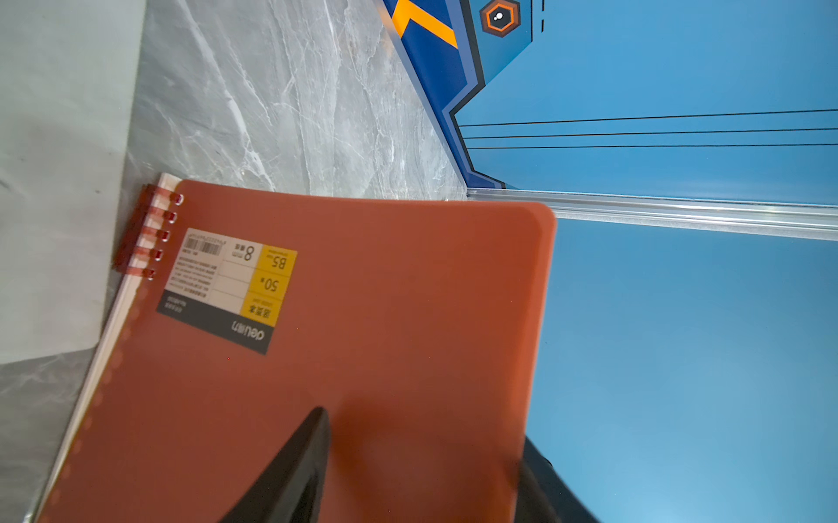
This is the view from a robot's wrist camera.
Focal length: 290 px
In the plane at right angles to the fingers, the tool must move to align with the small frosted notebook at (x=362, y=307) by 1.6cm left and 2.9cm up.
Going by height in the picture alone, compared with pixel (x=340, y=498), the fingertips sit higher.
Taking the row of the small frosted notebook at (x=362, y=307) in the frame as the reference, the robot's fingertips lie below it.
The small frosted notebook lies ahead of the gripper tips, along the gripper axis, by 1.9cm.
